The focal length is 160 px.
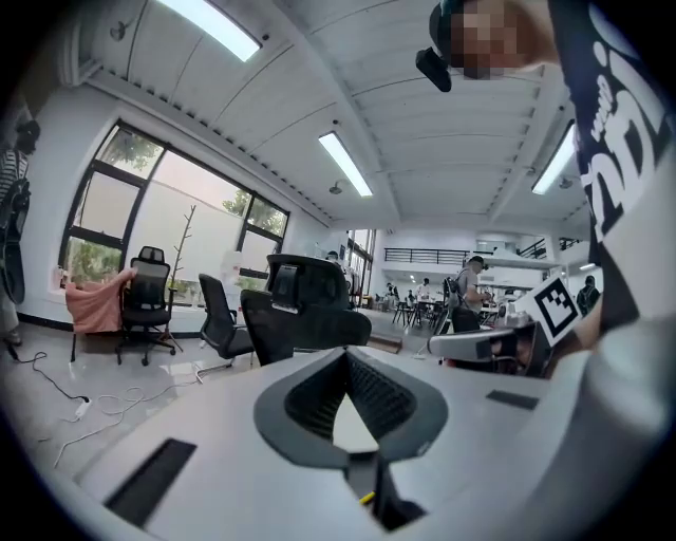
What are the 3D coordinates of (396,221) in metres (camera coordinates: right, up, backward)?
(1.267, 1.094, -3.405)

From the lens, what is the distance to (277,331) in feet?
1.797

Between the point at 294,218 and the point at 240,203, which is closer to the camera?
the point at 240,203

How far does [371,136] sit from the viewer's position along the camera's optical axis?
1.581 m

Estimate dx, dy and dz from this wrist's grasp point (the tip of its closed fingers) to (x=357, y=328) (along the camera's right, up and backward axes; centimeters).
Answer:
(4.5, -12.8, -36.7)

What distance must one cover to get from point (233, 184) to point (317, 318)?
3.031 meters

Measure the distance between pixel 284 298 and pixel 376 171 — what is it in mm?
2254

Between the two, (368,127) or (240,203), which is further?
(240,203)

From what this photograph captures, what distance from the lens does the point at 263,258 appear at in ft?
9.836

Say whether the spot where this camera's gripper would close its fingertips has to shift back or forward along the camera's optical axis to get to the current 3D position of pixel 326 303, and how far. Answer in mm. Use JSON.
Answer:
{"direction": "forward", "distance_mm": 404}

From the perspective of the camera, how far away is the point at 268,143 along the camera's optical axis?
6.097 feet

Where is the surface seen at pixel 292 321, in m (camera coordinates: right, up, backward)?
(-0.163, -0.176, -0.511)

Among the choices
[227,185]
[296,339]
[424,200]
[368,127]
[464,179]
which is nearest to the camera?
[296,339]

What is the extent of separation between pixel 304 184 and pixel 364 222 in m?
1.649

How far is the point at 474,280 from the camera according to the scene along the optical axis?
5.278 feet

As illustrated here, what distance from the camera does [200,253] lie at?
6.573 ft

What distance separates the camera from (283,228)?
335.5 cm

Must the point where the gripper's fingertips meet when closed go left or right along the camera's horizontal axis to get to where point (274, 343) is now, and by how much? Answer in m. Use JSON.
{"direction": "left", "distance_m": 0.271}

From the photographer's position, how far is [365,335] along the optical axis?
0.481 metres

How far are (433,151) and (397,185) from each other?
34.75 inches

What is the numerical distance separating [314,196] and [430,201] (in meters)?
2.364

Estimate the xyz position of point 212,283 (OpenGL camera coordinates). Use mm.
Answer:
(-953, -104, -1006)

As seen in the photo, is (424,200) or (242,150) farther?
(424,200)

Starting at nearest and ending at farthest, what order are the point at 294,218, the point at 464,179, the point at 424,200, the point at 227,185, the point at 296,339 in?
1. the point at 296,339
2. the point at 464,179
3. the point at 227,185
4. the point at 424,200
5. the point at 294,218

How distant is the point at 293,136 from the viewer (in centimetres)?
174.8

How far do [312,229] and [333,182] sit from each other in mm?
1387

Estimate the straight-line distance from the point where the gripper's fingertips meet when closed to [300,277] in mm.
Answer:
418
